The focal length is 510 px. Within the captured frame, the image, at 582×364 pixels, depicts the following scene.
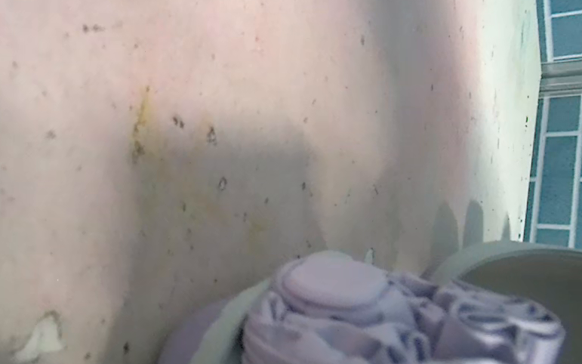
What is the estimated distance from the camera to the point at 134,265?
0.086m

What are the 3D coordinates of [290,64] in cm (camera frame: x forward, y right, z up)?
(13.6, -0.2, 2.8)

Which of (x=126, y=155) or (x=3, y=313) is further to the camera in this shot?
(x=126, y=155)

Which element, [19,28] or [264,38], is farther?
[264,38]

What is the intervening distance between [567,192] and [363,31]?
2.207ft

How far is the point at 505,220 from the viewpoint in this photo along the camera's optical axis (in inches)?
21.78

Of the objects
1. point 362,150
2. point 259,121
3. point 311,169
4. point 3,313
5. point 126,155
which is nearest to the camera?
point 3,313

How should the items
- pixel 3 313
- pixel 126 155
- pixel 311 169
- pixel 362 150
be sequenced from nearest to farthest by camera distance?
pixel 3 313 < pixel 126 155 < pixel 311 169 < pixel 362 150

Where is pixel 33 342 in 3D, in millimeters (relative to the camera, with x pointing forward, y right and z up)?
(67, -37, -22)

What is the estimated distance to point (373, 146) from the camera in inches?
7.70

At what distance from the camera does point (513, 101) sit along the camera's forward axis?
21.35 inches

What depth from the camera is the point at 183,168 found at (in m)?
0.097

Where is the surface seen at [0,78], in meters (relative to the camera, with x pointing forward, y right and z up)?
(0.062, -0.039, 0.013)

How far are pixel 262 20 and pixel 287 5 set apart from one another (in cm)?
1.3

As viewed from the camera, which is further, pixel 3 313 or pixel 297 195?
pixel 297 195

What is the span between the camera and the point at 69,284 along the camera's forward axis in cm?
7.3

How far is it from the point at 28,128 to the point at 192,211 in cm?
4.0

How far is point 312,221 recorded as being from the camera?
0.498 feet

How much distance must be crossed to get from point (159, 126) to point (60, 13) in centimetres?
2.6

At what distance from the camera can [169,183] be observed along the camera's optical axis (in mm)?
94

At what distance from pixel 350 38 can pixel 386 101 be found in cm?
4.2

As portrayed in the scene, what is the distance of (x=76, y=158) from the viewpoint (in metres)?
0.074
